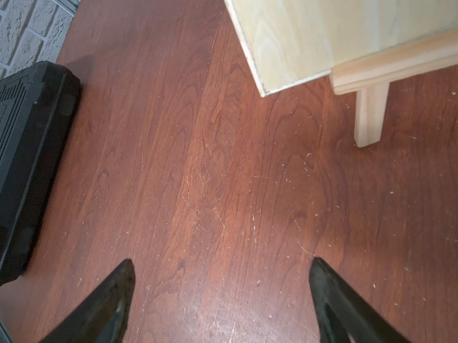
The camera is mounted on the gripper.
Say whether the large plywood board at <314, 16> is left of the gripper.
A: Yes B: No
B
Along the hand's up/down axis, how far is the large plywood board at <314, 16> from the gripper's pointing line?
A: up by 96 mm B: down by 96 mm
A
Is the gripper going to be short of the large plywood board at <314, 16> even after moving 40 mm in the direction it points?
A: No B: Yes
B
